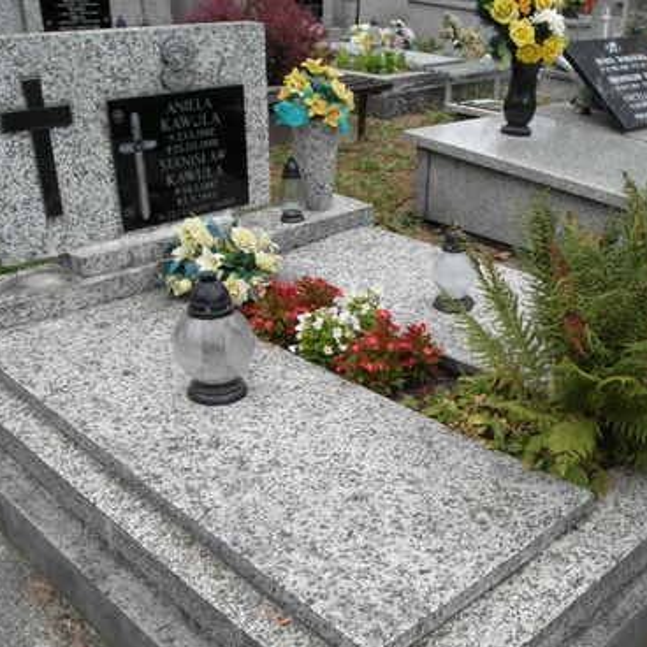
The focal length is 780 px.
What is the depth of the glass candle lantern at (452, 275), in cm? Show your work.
Opposite edges: (455, 227), (453, 314)
Real size: about 27.2 cm
Size in pixels = sqrt((455 - 453)^2 + (314 - 227)^2) = 87 px
Distance from the camera = focal length * real size / size in pixels = 780 * 27.2 / 87 = 243.9 cm
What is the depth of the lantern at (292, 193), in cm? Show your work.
Opposite edges: (292, 157), (292, 223)
Real size: about 25.0 cm
Size in pixels = 223 - 157 = 66 px
Distance from the camera = focal length * real size / size in pixels = 780 * 25.0 / 66 = 295.5 cm
